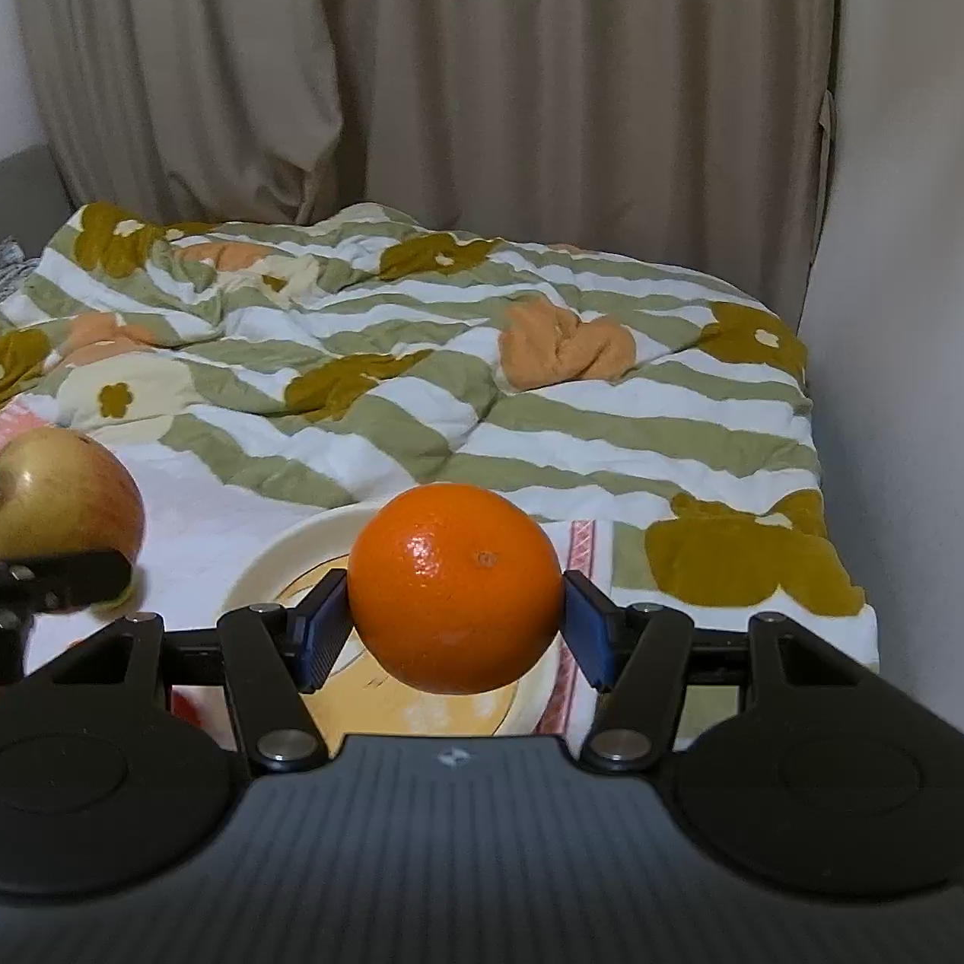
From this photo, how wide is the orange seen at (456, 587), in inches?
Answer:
Somewhere near 2.0 in.
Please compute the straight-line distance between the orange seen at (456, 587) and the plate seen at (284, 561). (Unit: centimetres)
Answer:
Somewhere around 26.1 cm.
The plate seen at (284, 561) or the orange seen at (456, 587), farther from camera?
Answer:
It would be the plate.
